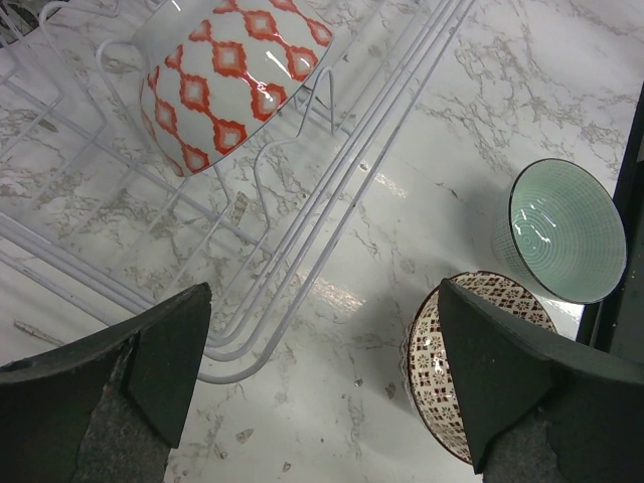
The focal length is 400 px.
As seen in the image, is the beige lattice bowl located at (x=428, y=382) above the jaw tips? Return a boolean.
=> False.
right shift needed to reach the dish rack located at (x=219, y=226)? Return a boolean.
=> false
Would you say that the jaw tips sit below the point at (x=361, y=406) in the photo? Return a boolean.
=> False.
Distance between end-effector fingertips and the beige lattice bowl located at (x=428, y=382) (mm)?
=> The fingertips are 169 millimetres from the beige lattice bowl.
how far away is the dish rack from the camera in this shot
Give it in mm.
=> It's 272 millimetres away.
